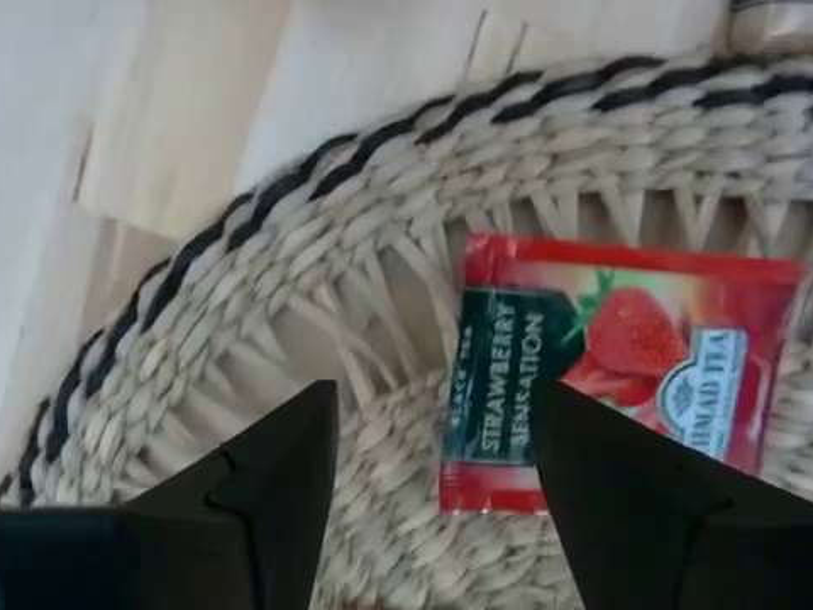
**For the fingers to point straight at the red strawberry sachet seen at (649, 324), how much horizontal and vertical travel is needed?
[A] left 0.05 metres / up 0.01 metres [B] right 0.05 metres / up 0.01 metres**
[B] right 0.05 metres / up 0.01 metres

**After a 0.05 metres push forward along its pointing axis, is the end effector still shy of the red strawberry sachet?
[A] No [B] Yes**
[A] No

